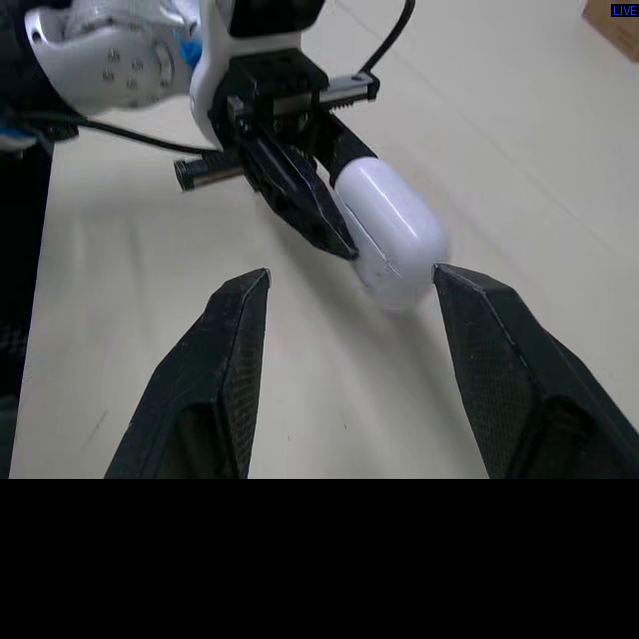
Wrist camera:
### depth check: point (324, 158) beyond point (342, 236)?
Yes.

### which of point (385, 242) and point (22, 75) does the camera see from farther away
Point (22, 75).

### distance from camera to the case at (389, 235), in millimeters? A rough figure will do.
132 mm.

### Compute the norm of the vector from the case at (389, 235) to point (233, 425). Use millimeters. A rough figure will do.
84 mm.

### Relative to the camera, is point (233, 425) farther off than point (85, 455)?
No.

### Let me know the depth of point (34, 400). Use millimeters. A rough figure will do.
220 mm.

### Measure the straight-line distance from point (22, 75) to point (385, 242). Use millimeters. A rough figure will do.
205 mm.

